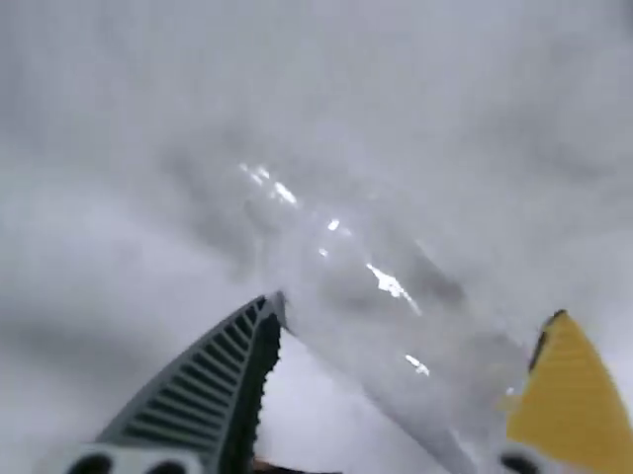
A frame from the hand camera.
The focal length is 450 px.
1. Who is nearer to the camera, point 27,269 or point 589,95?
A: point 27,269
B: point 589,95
B
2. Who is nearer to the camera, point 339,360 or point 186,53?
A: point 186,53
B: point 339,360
A
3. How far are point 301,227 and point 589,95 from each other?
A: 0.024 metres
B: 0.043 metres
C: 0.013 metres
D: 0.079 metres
D
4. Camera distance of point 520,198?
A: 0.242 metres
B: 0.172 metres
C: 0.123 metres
C
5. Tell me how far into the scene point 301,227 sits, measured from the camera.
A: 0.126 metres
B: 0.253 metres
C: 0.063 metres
A
